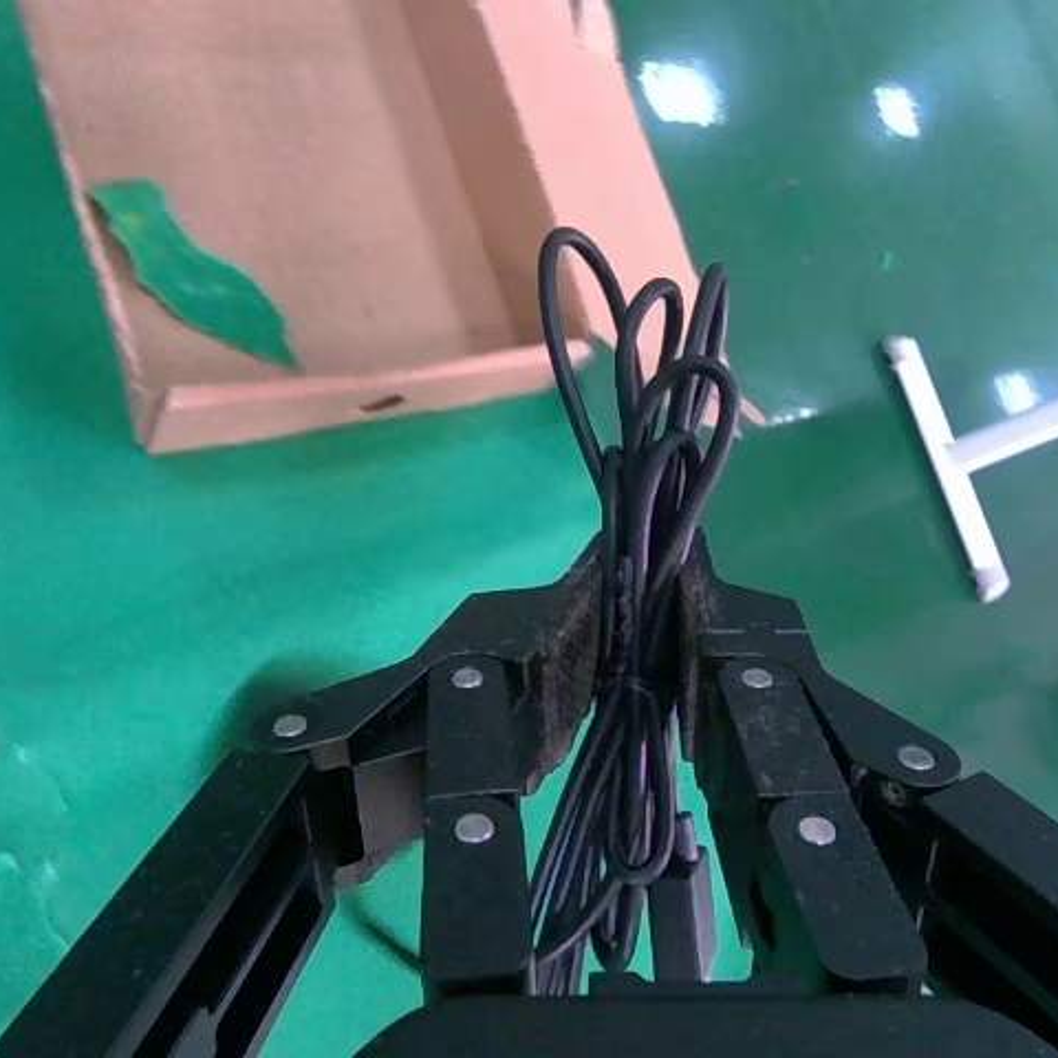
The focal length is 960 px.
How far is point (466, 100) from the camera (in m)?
0.44
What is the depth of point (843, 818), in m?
0.09
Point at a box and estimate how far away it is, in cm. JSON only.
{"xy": [373, 137], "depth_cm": 42.9}
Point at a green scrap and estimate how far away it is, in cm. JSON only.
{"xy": [197, 285], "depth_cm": 37.0}
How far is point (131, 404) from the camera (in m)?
0.34
